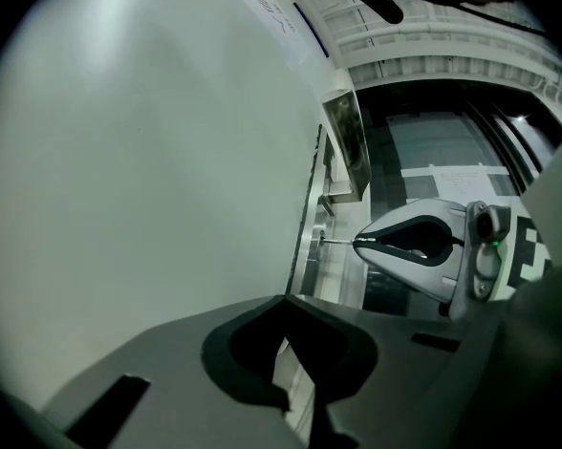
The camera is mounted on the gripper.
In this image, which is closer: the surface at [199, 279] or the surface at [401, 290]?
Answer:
Pretty sure it's the surface at [199, 279].
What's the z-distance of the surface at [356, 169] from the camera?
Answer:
Close to 13.4 centimetres.
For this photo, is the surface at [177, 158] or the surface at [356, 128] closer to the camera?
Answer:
The surface at [177, 158] is nearer the lens.
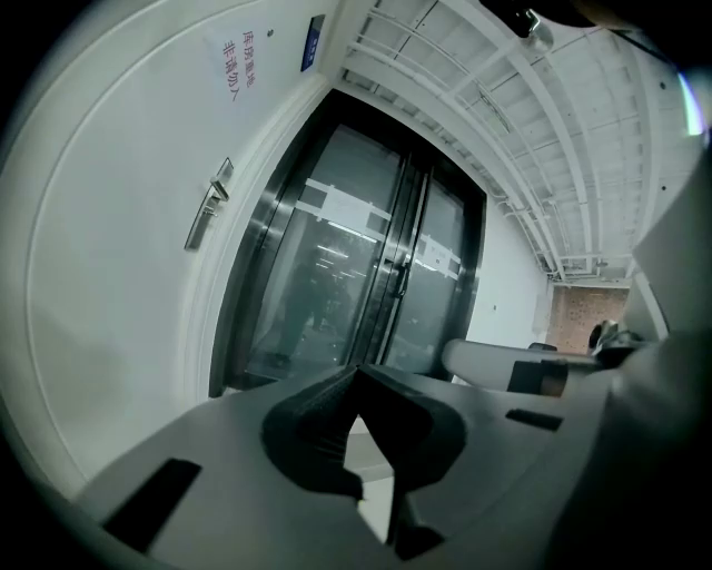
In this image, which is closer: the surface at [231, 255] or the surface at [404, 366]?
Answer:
Pretty sure it's the surface at [231, 255].
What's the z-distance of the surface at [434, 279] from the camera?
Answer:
Close to 135.5 centimetres.
